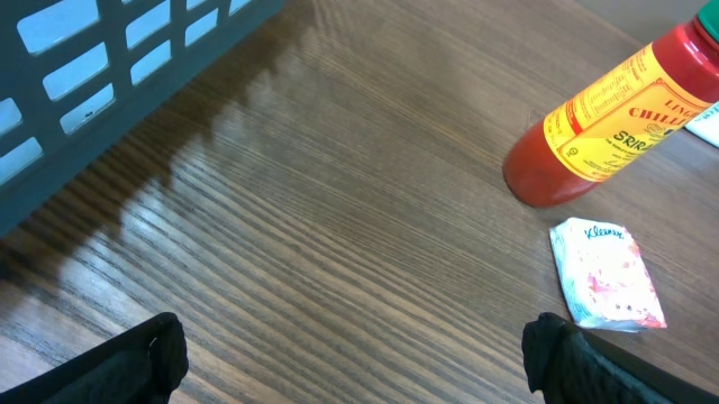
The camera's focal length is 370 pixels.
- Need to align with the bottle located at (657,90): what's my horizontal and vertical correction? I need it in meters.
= right by 0.158 / up by 0.042
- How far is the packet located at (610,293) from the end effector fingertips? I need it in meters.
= 0.215
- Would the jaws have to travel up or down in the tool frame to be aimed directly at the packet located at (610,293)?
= down
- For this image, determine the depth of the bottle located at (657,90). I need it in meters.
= 0.191
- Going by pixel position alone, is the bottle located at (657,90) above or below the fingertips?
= above
